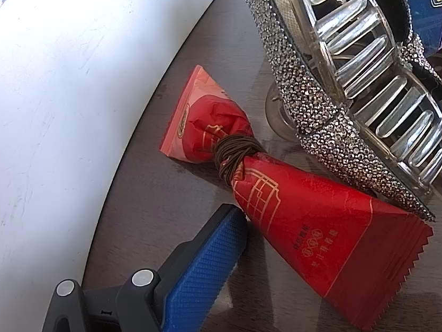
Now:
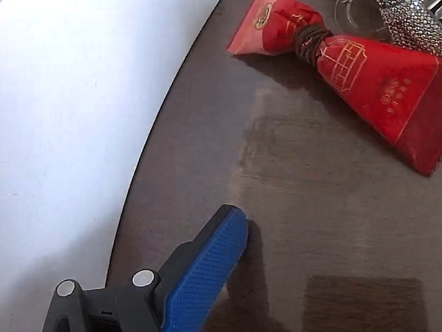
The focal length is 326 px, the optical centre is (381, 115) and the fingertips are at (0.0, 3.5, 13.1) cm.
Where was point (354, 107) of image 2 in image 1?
[277, 250]
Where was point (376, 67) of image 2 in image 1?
[293, 213]
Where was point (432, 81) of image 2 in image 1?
[365, 234]
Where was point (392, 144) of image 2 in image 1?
[323, 298]
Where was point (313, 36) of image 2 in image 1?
[231, 155]
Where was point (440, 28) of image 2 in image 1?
[381, 155]
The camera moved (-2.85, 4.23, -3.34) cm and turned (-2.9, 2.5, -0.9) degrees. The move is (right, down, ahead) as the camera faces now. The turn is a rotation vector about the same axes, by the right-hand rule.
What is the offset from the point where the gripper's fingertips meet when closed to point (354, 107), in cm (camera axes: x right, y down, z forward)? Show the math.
In image 1: (277, 250)
Lens distortion: too large to triangulate
Estimated depth ≈ 13.2 cm
Right of the camera = (x - centre x) × depth / focal length = (354 - 381) × 13.2 / 326 = -1.1 cm
Down from the camera = (y - centre y) × depth / focal length = (107 - 115) × 13.2 / 326 = -0.3 cm
From the fingertips = (right, down, depth) - fingertips = (-1.1, -0.3, 13.2) - (0.0, 3.5, 13.1) = (-1.1, -3.8, 0.1) cm
Between the fingers? no
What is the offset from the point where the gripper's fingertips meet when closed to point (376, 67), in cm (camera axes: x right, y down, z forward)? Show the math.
In image 1: (293, 213)
Lens distortion: small
With the camera's turn undone = (293, 213) rotated by (2.9, -2.5, 0.9) degrees = (277, 195)
Parallax in y = 195 - 67 = 128 px
Pixels from centre = 195 - 115 = 80 px
Depth = (focal length × move down - pixels from centre × move ahead) / parallax = (326 × 4.23 - 80 × (-3.34)) / 128 = (1378.98 - (-267.2)) / 128 = 1646.18 / 128 = 12.9 cm
Right of the camera = (x - centre x) × depth / focal length = (376 - 381) × 12.9 / 326 = -0.2 cm
Down from the camera = (y - centre y) × depth / focal length = (67 - 115) × 12.9 / 326 = -1.9 cm
From the fingertips = (right, down, depth) - fingertips = (-0.2, -1.9, 12.9) - (0.0, 3.5, 13.1) = (-0.2, -5.4, -0.2) cm
Between the fingers? no
